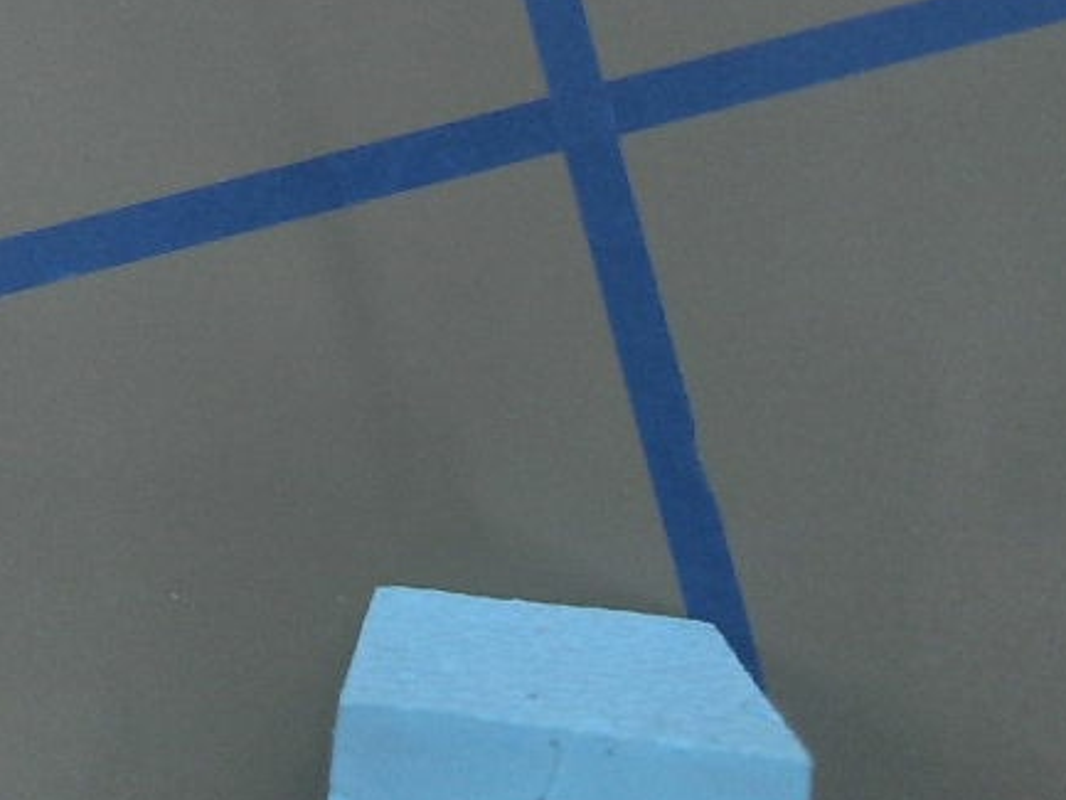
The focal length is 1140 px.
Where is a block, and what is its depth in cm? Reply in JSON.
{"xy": [493, 715], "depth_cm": 14.0}
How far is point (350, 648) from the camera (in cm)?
20.0
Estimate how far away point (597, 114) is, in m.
0.204
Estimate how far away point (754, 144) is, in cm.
20.3
